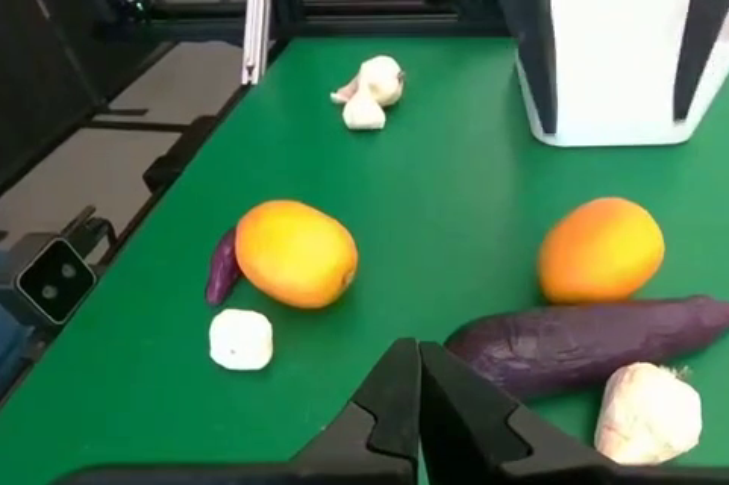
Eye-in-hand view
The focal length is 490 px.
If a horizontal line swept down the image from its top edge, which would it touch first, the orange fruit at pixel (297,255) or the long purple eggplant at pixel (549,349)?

The orange fruit

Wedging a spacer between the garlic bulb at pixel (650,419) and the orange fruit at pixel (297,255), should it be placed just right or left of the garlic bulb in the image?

Left

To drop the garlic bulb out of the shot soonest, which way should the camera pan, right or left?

Left

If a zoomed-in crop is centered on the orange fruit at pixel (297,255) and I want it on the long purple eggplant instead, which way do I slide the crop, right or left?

Right

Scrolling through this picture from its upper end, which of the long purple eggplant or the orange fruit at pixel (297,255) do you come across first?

The orange fruit

